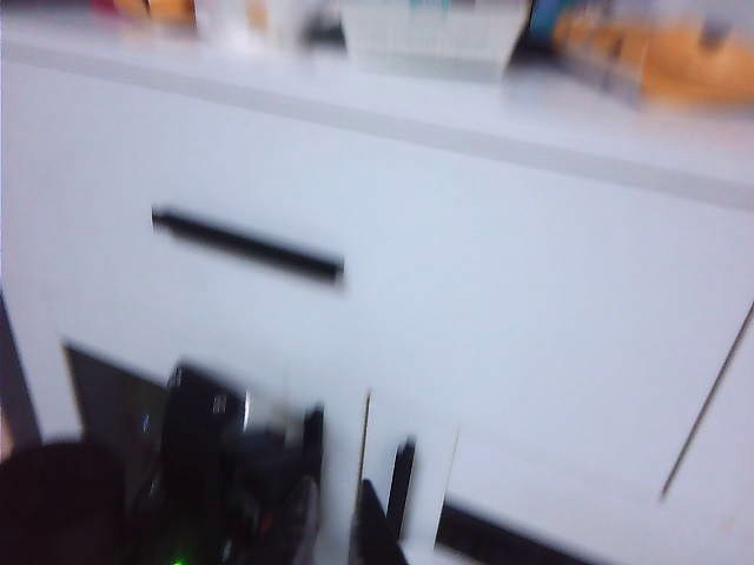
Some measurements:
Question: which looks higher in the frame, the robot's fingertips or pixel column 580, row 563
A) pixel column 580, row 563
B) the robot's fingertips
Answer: B

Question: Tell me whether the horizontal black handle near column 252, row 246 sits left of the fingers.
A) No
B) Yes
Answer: B

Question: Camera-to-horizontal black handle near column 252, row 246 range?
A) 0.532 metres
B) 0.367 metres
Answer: B

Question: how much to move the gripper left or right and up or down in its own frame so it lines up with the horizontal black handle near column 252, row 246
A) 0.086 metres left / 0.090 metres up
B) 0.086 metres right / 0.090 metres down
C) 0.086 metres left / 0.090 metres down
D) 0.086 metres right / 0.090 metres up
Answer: C

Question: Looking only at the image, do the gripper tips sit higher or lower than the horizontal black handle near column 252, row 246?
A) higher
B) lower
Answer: B

